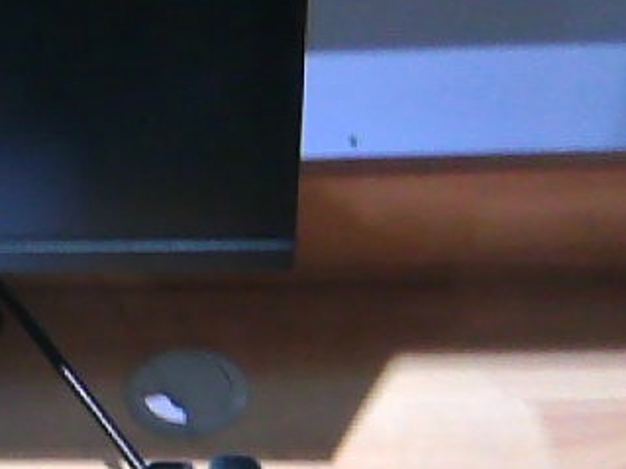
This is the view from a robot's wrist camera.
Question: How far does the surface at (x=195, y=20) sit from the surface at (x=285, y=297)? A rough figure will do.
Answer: 12 inches

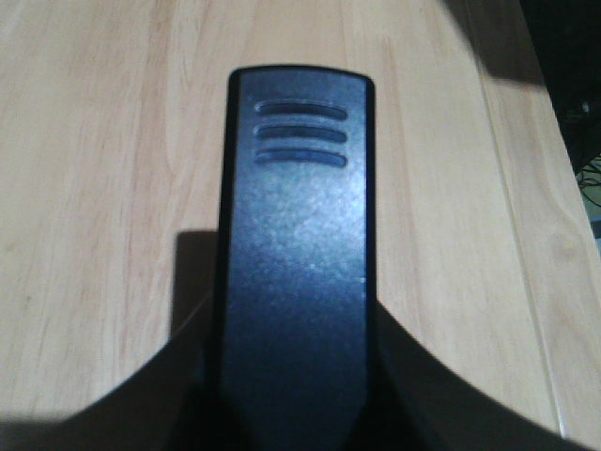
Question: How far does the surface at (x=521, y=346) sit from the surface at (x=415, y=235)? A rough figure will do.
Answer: 2 inches

